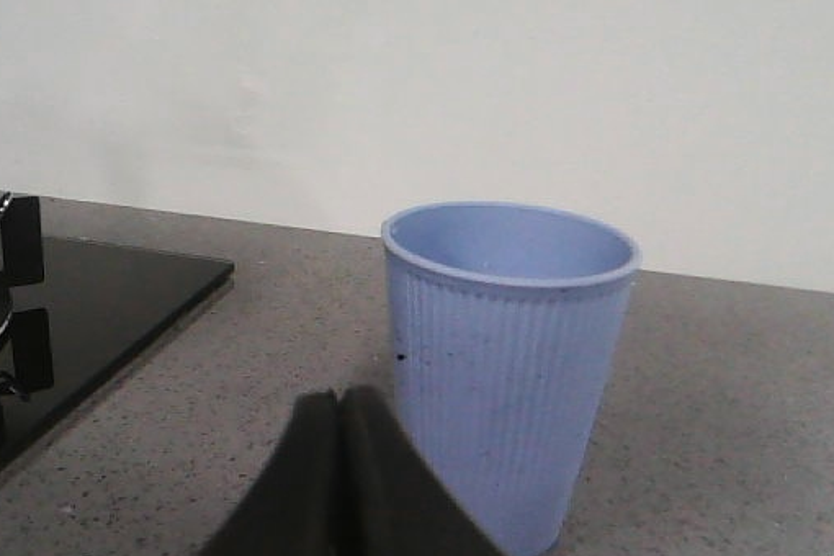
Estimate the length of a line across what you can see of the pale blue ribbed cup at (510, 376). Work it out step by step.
Physical span ≈ 6.7 cm
Opposite edges: (394, 345), (599, 401)
Apparent span = √((599 − 394)² + (401 − 345)²) = 213 px
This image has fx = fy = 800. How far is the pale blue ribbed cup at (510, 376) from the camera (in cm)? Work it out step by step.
Distance = focal length × physical span ÷ apparent span = 800 × 6.7 ÷ 213 = 25.2 cm
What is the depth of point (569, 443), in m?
0.26
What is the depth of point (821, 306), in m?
0.49
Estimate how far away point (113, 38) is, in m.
0.60
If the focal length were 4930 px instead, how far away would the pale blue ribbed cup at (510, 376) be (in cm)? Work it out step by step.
Distance = focal length × physical span ÷ apparent span = 4930 × 6.7 ÷ 213 = 155.1 cm
